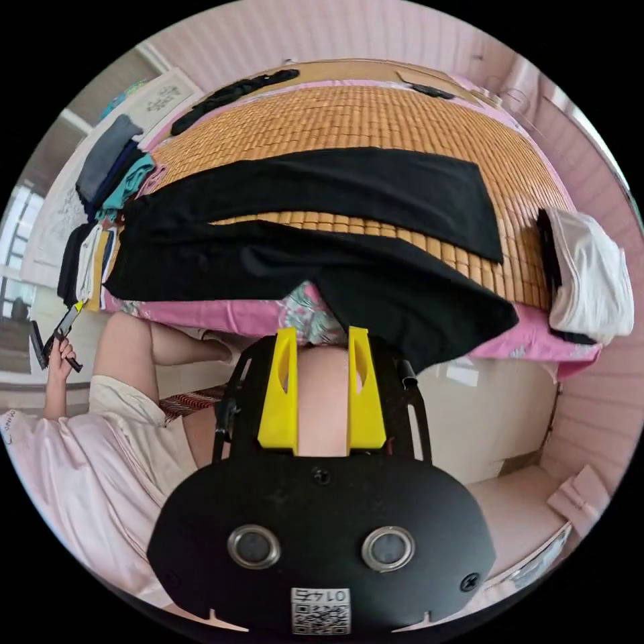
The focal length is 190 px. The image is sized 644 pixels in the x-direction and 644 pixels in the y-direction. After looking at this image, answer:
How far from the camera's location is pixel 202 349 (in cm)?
58.3

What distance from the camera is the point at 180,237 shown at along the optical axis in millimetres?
279

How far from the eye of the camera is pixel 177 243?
0.923 feet

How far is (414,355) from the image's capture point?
240 mm

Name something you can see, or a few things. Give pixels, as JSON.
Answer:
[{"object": "black strap", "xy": [235, 90]}, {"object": "pants", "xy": [302, 194]}, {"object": "folded white garment", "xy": [590, 275]}]

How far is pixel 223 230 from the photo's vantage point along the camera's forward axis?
27.0 centimetres

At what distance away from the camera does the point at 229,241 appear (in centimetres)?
27.1
